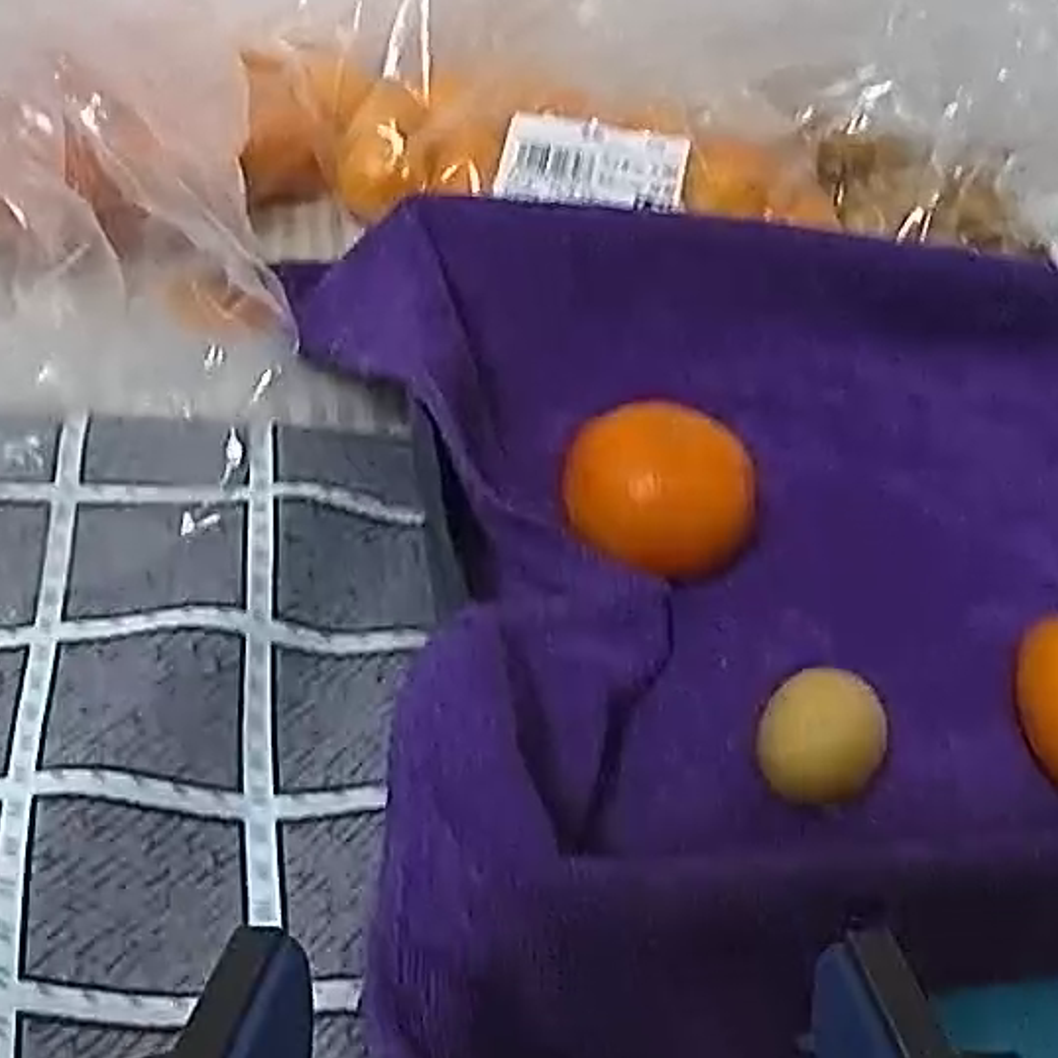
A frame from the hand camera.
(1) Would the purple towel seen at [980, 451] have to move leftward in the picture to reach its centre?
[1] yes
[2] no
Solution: [1]
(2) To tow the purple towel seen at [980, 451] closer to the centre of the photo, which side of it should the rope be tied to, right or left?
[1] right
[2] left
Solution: [2]
